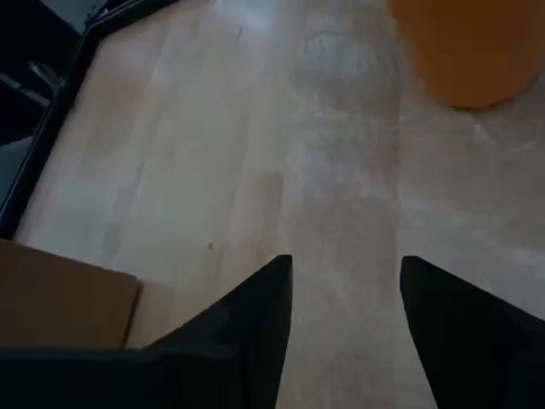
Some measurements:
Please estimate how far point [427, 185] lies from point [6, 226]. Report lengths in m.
0.509 metres
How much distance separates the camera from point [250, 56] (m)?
0.368 metres
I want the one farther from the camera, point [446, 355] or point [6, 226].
point [6, 226]
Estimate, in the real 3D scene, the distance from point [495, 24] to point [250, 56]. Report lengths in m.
0.255 metres
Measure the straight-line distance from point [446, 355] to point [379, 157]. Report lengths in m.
0.180 metres
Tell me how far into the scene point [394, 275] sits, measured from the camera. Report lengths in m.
0.202 metres
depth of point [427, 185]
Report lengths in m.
0.212 metres
